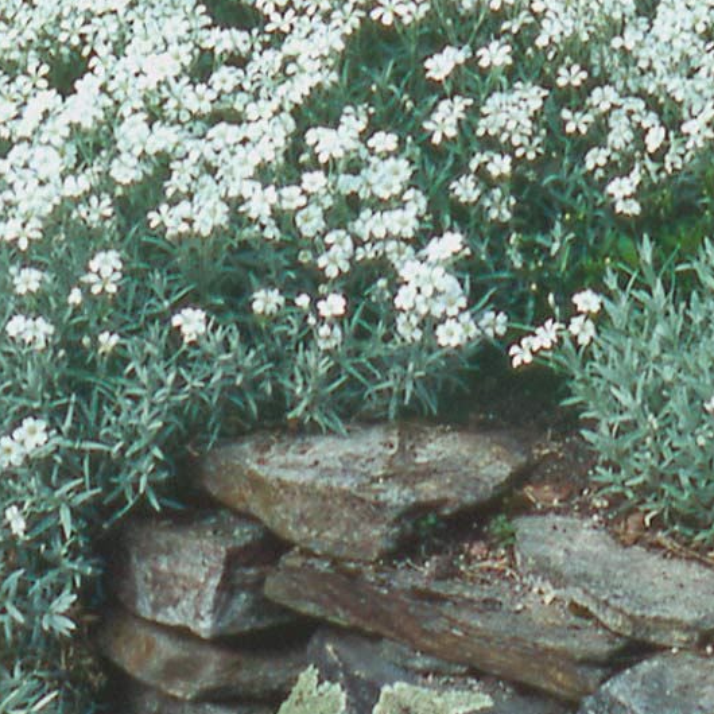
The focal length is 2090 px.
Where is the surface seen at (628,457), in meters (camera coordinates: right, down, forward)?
(0.52, 0.19, 4.01)

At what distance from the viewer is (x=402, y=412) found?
4358 mm

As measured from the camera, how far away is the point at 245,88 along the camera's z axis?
469 cm

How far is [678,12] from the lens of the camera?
463 cm

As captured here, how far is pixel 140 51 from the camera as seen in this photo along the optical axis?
4.69m

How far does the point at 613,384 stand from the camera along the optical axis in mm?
4028

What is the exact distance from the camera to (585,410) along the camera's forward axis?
14.6 ft

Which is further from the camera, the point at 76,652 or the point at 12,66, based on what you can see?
the point at 12,66

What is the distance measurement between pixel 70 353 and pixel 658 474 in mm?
1285

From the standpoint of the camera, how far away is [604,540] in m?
3.94

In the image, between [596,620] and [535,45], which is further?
[535,45]

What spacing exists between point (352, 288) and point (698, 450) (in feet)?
3.12

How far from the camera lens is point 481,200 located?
14.8 ft

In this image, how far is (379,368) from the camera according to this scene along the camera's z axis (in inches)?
172

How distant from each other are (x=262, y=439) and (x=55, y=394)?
0.45m

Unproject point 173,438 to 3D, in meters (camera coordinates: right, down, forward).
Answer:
(-0.38, 0.17, 4.33)

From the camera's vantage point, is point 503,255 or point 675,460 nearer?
point 675,460

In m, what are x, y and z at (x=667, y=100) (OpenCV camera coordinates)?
(0.68, -0.56, 4.55)

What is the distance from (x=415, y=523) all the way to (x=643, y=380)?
1.74ft

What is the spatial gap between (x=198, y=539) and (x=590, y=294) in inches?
36.9

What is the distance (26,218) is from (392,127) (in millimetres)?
861
